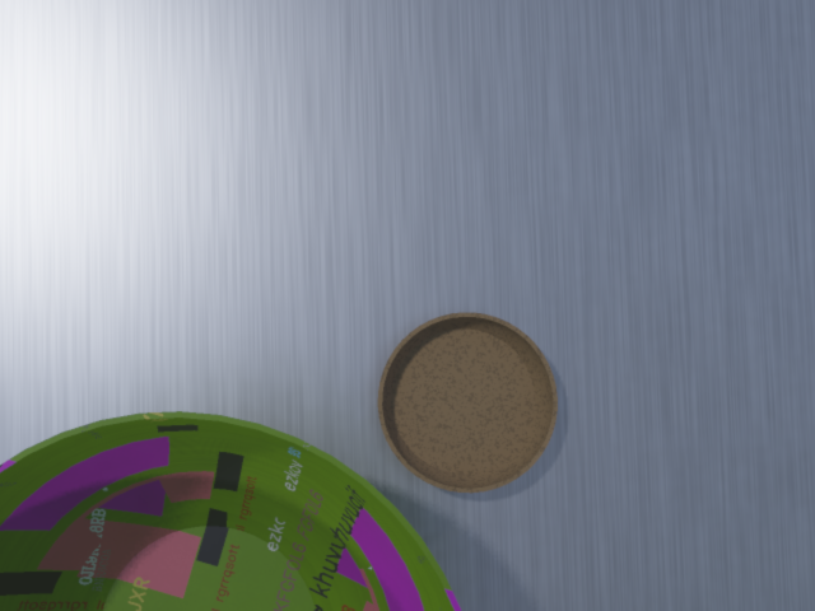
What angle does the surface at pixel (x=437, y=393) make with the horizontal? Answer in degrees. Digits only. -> 0
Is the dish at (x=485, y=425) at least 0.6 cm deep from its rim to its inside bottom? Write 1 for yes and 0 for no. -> 1
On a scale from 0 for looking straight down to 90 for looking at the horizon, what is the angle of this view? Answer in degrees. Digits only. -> 6
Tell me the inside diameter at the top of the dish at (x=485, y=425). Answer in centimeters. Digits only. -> 6.3
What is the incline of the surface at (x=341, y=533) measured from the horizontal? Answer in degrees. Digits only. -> 55
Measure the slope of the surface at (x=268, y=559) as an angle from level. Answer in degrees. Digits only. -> 0
